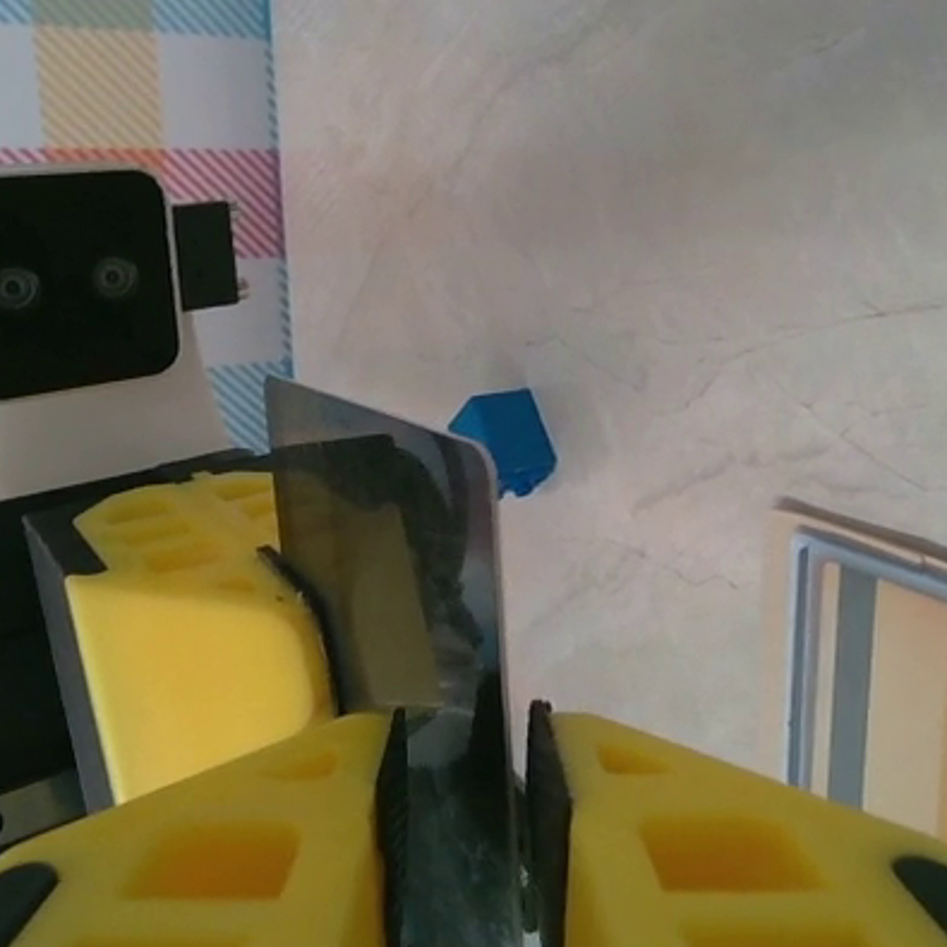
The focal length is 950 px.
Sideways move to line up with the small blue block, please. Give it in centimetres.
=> 2.0 centimeters to the right
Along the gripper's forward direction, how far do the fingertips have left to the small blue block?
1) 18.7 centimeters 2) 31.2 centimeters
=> 2) 31.2 centimeters
